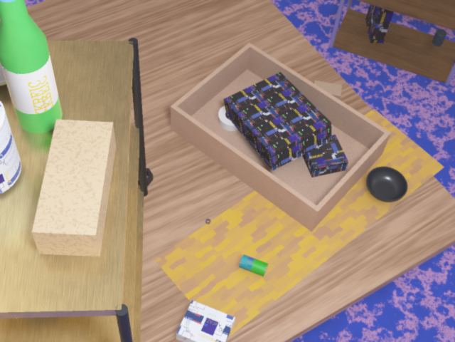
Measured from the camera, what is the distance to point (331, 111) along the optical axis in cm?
147.2

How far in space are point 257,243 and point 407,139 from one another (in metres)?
0.434

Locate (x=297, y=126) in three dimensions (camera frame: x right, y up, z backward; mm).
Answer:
(140, 89, -1351)

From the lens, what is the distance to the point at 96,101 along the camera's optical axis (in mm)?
955

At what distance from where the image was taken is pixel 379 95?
9.070 ft

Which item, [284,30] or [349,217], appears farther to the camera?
[284,30]

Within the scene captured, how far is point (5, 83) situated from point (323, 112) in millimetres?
757

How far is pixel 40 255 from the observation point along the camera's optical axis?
81.1 centimetres

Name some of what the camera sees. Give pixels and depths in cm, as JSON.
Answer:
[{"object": "box", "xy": [75, 189], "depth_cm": 80.5}]

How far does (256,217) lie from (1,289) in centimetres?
65.3

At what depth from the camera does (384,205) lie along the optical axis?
138.6cm

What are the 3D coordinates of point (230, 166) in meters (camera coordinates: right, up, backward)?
(0.007, 0.009, -1.394)

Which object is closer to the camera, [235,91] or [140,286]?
[140,286]

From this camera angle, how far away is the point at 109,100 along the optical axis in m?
0.958

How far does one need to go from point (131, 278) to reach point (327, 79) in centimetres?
77.4

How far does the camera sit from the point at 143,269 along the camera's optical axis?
4.170 feet

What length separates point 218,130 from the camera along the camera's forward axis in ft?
4.822

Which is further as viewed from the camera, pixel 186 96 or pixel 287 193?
pixel 186 96
